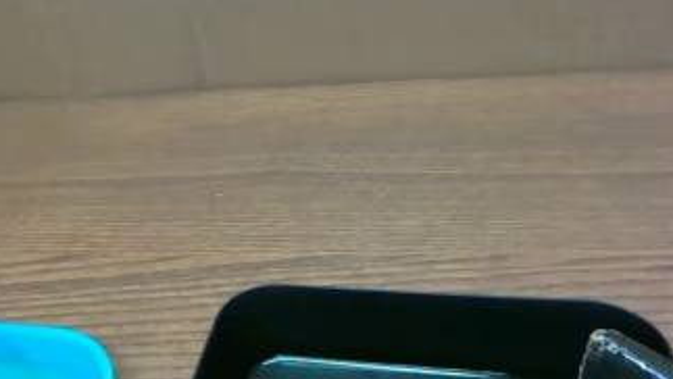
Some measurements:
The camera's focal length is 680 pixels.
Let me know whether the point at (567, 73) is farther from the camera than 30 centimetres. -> yes
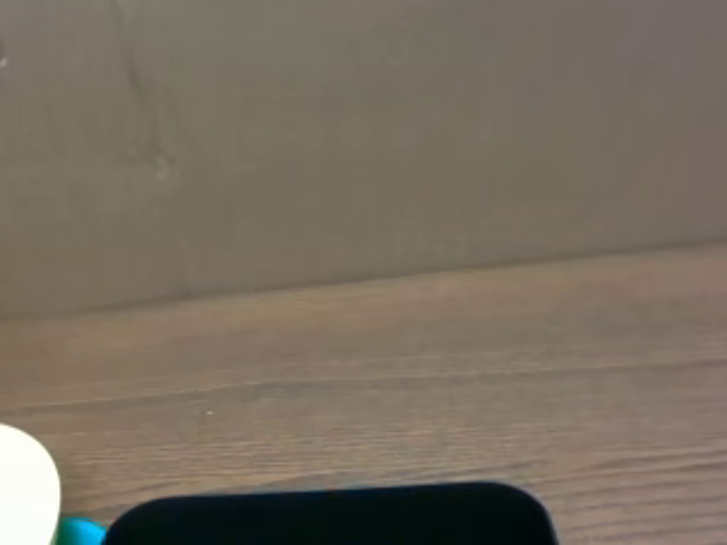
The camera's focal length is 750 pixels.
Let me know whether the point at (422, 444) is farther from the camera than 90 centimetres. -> no
